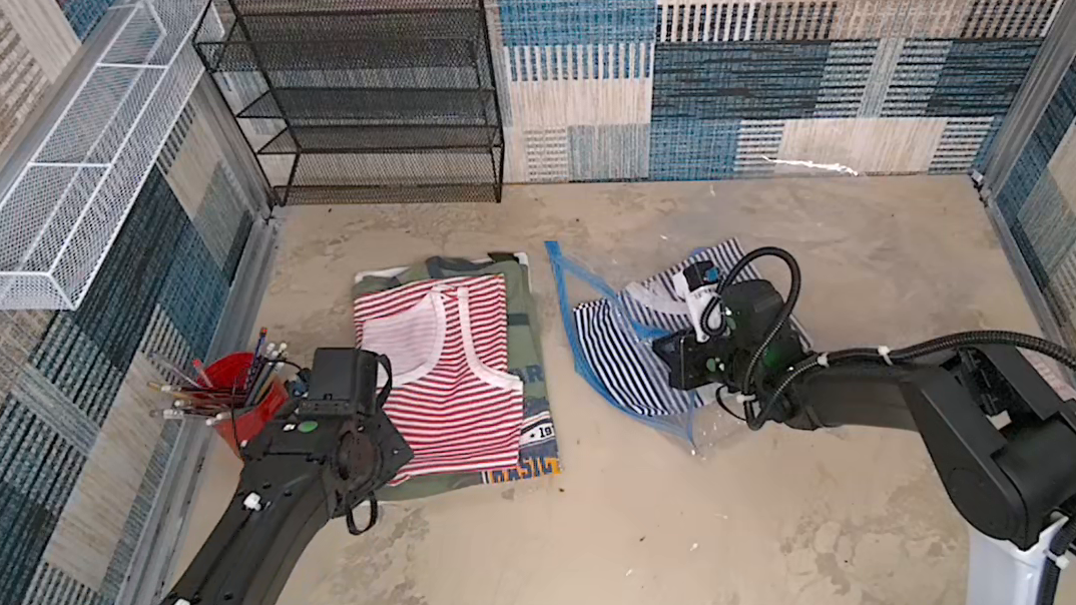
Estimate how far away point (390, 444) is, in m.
0.787
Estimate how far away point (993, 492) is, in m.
0.522
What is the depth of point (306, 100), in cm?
112.9
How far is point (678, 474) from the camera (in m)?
0.922
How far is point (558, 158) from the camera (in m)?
1.229
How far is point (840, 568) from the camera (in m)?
0.855
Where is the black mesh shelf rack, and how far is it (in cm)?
(341, 82), 111.1 cm
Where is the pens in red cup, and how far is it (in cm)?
(200, 401), 87.1 cm
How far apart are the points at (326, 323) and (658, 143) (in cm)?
57.0
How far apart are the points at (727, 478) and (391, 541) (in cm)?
40.2
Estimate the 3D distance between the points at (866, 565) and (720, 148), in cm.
65.0
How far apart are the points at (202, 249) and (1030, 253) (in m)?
1.237
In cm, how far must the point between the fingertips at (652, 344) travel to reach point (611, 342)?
6.9
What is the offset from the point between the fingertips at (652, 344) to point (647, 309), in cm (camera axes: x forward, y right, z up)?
6.9, -0.2, 4.2
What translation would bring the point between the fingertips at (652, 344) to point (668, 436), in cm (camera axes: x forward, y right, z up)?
-6.4, 1.5, -10.6
